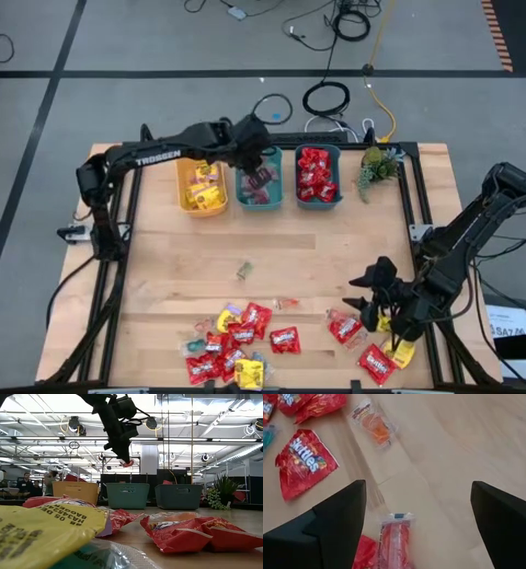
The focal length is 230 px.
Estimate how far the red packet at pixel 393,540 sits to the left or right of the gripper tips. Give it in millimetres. left by 14 mm
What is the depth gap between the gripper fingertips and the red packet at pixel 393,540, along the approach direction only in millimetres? 70 mm
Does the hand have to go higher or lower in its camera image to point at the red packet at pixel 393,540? down
